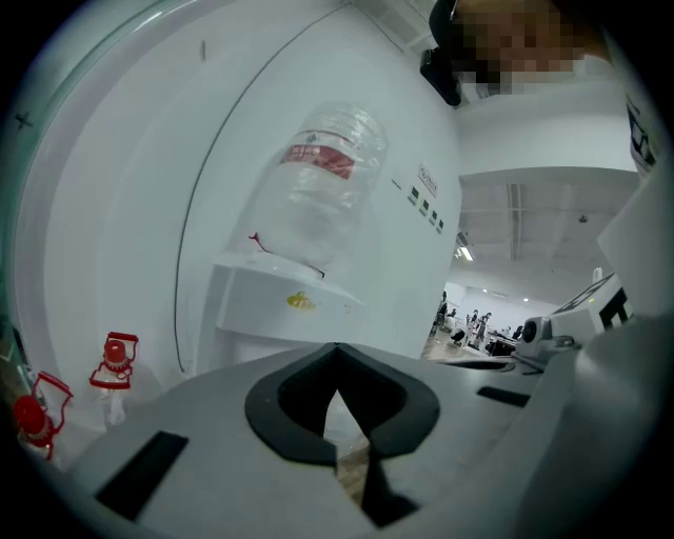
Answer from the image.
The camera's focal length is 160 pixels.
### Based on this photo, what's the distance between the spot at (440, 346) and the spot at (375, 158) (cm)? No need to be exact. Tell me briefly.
Between the spot at (440, 346) and the spot at (375, 158), the distance is 446 cm.

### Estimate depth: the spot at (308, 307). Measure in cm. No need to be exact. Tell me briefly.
Seen from the camera, the spot at (308, 307) lies at a depth of 26 cm.

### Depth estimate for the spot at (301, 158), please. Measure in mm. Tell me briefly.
The spot at (301, 158) is at a depth of 281 mm.

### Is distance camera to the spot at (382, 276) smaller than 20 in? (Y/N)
N

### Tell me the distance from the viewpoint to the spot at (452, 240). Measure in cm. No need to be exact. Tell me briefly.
The spot at (452, 240) lies at roughly 116 cm from the camera.

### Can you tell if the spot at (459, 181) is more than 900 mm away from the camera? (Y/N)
Y

